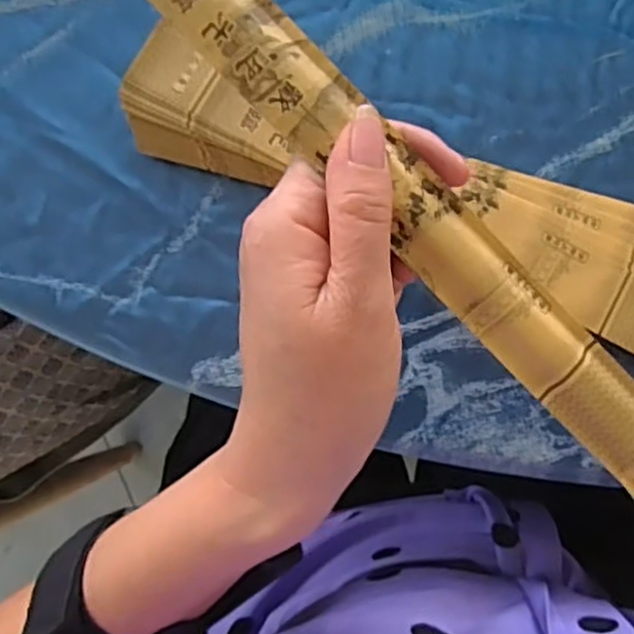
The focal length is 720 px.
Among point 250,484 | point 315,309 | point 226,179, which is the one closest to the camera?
point 315,309

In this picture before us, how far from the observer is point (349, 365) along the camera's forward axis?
209mm

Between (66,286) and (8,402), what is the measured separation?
0.277 meters

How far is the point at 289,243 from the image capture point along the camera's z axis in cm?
21.1

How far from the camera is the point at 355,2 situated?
1.039ft

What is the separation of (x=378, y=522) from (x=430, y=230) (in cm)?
26.6

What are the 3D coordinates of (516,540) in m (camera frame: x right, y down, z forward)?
(0.111, 0.123, 0.403)

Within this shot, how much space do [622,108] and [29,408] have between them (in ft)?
1.529

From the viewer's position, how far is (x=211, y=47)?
21.9cm

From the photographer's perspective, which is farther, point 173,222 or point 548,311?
point 173,222

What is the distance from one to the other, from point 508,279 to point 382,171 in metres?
0.053

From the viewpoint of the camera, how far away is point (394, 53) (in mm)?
313

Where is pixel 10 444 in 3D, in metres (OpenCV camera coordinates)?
(-0.225, 0.092, 0.573)

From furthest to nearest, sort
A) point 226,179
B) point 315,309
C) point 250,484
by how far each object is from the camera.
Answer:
point 226,179
point 250,484
point 315,309

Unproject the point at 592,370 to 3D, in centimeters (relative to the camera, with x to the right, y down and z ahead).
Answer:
(8.9, 1.7, 22.6)

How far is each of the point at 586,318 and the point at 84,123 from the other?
0.229 meters

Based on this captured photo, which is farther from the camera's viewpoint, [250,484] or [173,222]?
[173,222]

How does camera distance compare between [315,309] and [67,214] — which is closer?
[315,309]

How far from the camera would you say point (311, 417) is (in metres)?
0.213

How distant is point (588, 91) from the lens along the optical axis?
30.9 cm

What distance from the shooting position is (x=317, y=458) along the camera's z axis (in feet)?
0.712

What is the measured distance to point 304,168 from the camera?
0.222 metres

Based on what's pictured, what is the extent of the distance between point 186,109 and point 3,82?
0.280 feet
